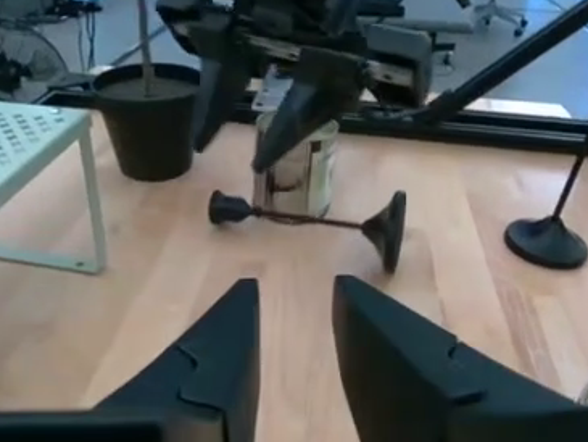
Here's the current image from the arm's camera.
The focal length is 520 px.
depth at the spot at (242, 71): 34 cm
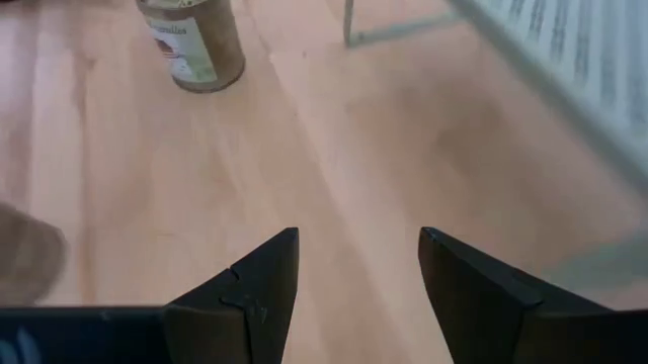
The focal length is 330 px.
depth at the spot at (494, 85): 33 cm
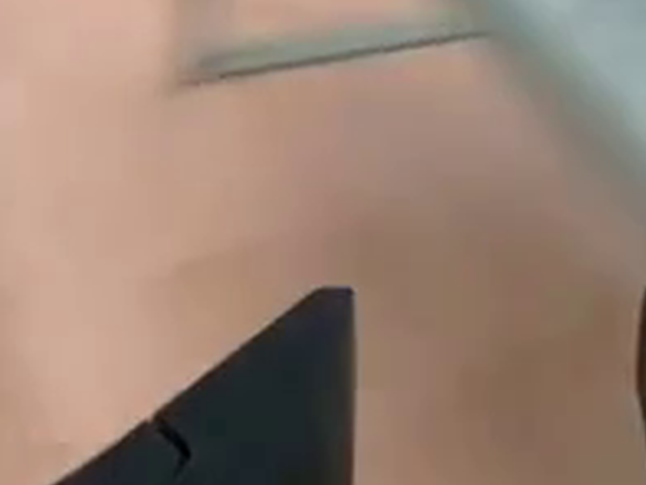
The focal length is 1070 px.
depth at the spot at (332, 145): 38 cm
